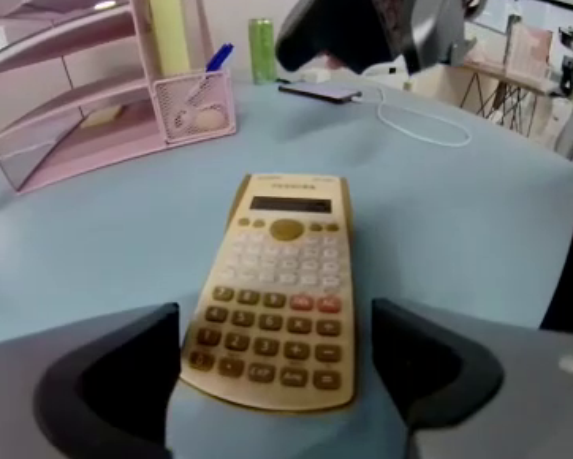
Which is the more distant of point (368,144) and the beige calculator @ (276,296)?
point (368,144)
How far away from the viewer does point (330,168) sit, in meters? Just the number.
0.223
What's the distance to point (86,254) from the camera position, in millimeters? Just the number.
154
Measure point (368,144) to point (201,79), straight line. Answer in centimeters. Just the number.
21.0
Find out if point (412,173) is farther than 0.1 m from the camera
Yep
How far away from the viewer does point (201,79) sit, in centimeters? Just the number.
23.2
